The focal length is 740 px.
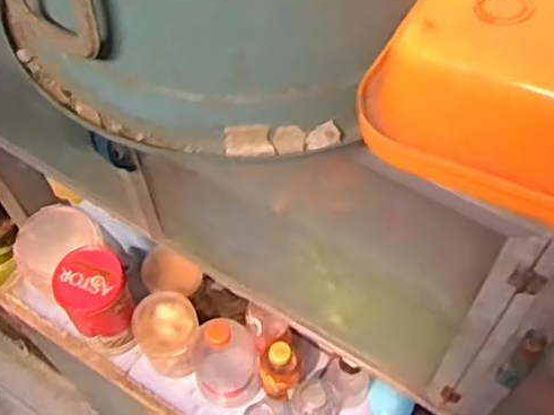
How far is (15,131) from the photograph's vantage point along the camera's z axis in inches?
31.58

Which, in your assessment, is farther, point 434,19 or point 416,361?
point 416,361

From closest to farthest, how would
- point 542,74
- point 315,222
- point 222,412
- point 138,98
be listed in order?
point 542,74 → point 138,98 → point 315,222 → point 222,412

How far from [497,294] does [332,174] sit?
12.7 cm

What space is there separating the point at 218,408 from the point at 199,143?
2.626 ft

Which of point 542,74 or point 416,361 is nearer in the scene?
point 542,74

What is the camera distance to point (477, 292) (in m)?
0.483

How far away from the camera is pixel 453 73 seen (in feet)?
0.966

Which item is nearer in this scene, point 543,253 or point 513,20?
point 513,20

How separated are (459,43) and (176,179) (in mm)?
374

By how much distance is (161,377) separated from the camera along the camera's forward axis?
1.135m

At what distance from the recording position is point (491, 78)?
28.8 centimetres

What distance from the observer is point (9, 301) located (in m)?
1.182

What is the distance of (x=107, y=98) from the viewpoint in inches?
15.52

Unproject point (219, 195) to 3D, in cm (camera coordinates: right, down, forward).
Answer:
(-4.7, -1.0, 60.2)

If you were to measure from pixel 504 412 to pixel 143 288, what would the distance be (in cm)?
67.8

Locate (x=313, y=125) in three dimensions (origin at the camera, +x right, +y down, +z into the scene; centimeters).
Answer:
(1.9, -4.3, 38.6)

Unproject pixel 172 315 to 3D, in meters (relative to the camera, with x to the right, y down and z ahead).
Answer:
(-0.154, 0.157, 1.078)

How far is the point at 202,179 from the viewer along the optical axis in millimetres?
591

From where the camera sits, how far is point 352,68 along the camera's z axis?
1.214 feet

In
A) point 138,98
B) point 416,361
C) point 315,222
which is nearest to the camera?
point 138,98

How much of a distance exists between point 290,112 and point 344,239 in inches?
7.01

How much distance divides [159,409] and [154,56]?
83.8 centimetres
